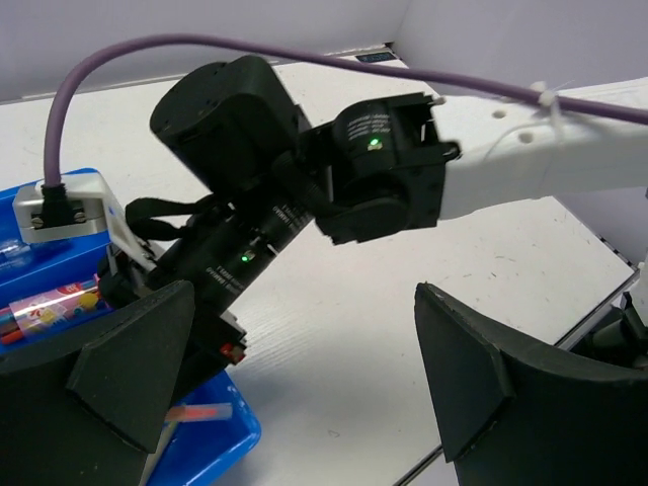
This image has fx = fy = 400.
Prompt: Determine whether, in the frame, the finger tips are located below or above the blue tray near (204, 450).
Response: above

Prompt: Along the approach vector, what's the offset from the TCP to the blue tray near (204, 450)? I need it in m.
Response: around 0.006 meters

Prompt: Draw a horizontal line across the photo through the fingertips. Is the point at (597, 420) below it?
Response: yes

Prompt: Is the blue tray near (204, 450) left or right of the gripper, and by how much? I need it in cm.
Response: left: 10.2 centimeters

